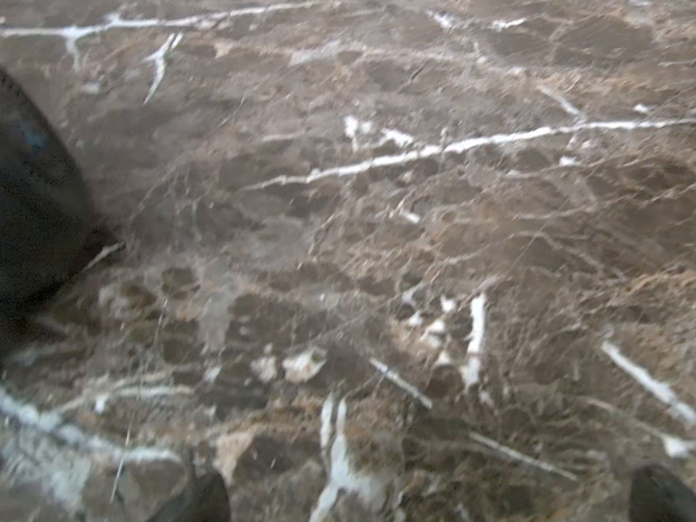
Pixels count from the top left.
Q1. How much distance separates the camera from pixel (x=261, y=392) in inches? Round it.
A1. about 7 in

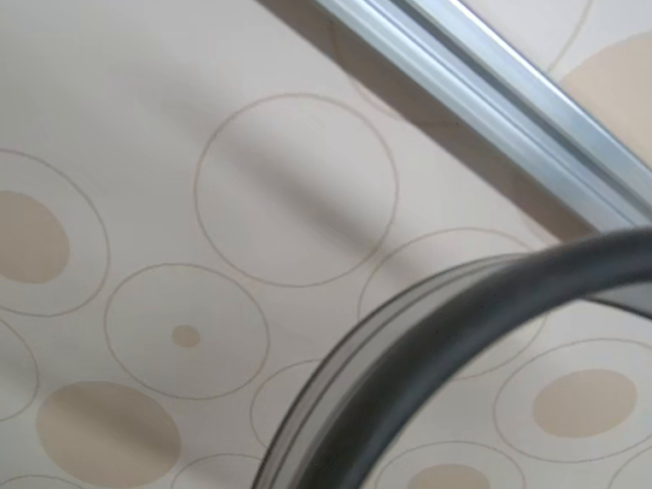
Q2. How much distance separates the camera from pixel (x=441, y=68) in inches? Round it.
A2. about 9 in

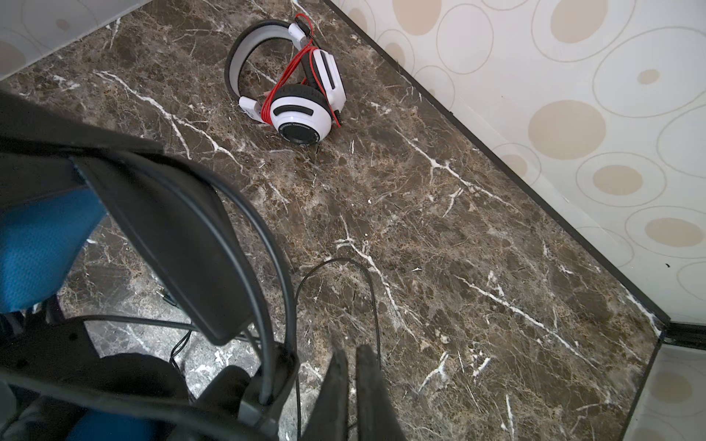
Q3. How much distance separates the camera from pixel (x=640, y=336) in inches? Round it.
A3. about 17 in

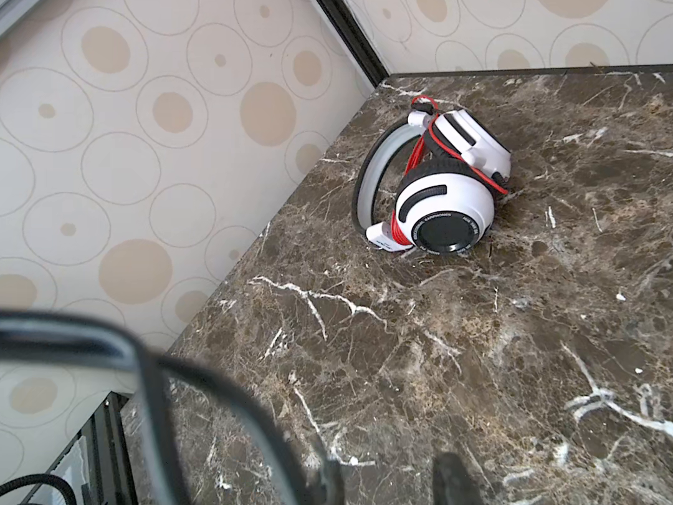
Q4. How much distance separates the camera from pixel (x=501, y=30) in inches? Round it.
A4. about 22 in

